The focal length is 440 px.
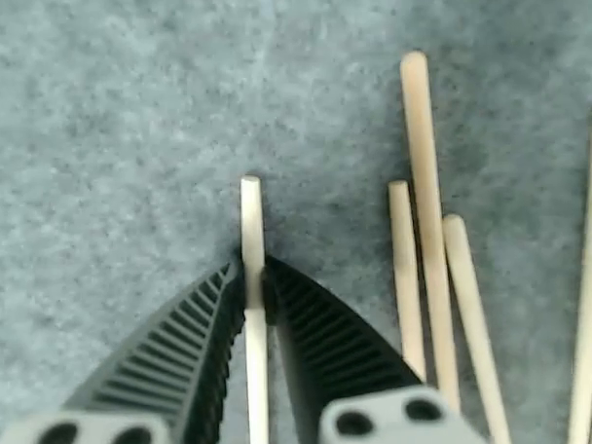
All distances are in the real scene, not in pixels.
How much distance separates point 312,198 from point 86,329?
0.081 m

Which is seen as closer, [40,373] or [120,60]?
[120,60]

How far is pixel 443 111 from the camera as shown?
11.0 centimetres

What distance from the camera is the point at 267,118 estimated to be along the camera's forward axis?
0.361 feet

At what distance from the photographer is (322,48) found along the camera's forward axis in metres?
0.103

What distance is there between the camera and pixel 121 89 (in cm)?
10.7

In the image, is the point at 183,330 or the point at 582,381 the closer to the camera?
the point at 183,330

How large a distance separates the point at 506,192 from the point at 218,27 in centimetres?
8.4

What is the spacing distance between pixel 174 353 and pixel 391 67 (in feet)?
0.265

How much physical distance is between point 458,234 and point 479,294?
2.3 cm

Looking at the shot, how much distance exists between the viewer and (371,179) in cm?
11.7

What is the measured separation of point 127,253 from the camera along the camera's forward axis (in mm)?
125

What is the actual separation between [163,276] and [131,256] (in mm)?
11

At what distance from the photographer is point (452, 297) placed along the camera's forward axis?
13.0cm

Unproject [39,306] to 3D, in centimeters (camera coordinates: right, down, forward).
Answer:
(-7.7, 2.5, 13.2)

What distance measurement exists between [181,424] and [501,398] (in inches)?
4.51

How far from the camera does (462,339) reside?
13.5 centimetres

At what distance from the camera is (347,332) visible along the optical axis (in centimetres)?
9.6

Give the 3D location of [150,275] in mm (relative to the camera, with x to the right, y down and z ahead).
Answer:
(-41, 15, 125)

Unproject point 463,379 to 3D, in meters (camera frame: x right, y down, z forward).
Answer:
(0.052, 0.049, 0.140)
